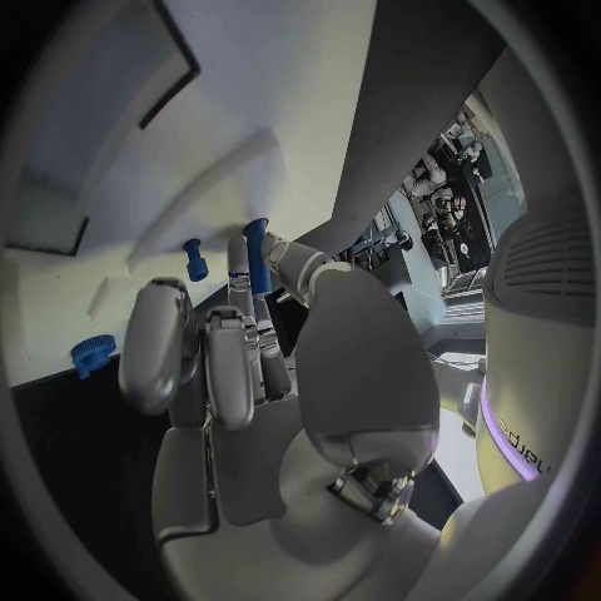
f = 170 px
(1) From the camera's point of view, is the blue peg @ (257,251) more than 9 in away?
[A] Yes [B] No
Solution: B
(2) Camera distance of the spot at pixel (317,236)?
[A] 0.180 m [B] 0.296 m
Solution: B
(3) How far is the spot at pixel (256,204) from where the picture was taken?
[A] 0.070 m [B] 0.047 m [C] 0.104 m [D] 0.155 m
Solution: C
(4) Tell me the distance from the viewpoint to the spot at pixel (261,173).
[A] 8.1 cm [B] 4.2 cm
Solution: A
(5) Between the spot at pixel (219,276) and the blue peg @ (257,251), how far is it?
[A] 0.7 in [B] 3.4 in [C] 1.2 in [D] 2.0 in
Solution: B
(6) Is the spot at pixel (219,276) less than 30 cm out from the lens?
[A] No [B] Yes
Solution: B
